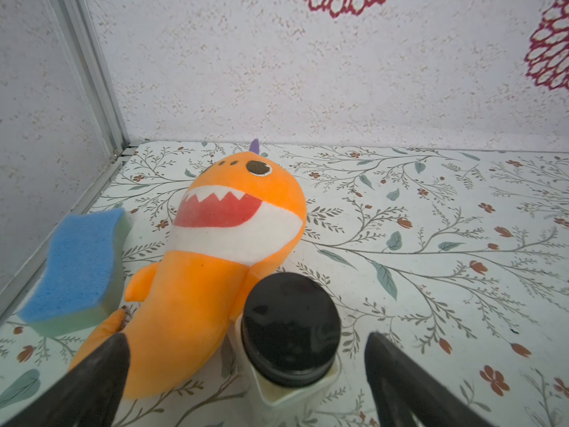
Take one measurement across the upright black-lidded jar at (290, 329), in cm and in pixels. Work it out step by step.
True span ≈ 4.2 cm
Opposite edges: (242, 319), (339, 340)
Apparent span = √((339 − 242)² + (340 − 319)²) = 99 px
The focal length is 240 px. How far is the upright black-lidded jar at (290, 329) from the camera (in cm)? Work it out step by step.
Depth = focal length × true span ÷ apparent span = 240 × 4.2 ÷ 99 = 10.2 cm
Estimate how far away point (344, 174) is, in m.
0.34
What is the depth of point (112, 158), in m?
0.43
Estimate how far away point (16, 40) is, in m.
0.28
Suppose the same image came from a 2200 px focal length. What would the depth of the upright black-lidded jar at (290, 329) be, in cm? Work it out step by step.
Depth = focal length × true span ÷ apparent span = 2200 × 4.2 ÷ 99 = 93.3 cm
